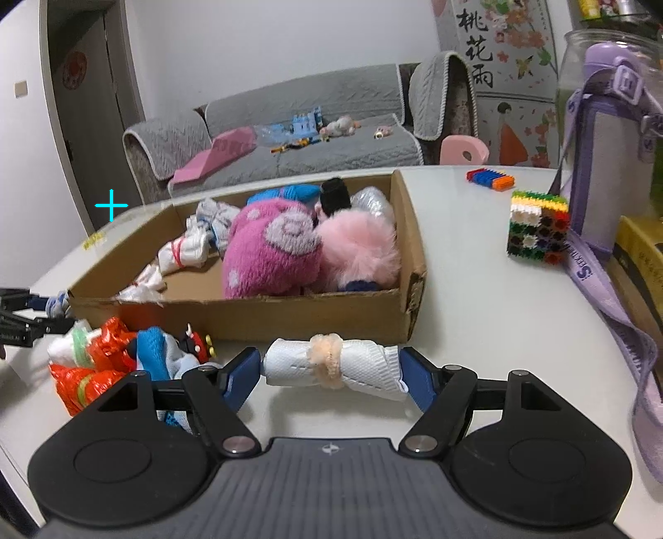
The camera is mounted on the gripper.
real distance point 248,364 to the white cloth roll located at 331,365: 1.3 in.
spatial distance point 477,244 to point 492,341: 4.8 in.
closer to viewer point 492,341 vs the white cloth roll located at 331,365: The white cloth roll located at 331,365.
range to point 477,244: 10.3 in.
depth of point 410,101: 47.0 in.
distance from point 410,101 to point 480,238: 48.6 in.
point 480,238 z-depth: 10.5 in.
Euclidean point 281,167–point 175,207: 32.3 in.
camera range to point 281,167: 44.7 in.
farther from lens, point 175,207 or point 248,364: Point 175,207.
